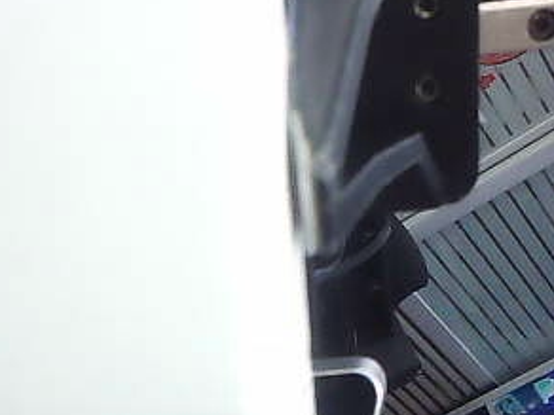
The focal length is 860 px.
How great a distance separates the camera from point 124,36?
7.5cm

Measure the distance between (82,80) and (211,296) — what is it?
0.022 metres

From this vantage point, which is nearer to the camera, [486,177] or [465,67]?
[465,67]

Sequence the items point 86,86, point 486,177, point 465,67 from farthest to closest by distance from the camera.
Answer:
point 486,177 → point 465,67 → point 86,86

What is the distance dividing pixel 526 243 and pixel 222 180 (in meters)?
2.975

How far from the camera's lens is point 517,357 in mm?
3309

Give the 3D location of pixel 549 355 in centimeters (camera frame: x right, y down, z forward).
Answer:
(105.3, 57.4, 333.5)

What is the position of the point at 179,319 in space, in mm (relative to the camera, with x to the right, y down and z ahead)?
(-9, 10, 77)

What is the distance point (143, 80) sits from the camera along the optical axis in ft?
0.246

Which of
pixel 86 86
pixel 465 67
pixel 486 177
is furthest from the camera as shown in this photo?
pixel 486 177

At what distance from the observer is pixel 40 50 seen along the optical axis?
76 millimetres

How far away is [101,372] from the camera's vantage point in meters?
0.078

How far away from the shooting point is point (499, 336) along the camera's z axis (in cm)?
321.4

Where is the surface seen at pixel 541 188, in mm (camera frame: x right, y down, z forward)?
(847, -60, 2773)

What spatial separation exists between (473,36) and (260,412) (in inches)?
3.81

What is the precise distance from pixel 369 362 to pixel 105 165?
14.4 centimetres

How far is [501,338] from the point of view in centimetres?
322.5

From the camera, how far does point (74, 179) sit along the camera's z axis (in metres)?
0.076

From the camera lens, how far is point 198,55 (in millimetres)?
75

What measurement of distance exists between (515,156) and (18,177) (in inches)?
106.75
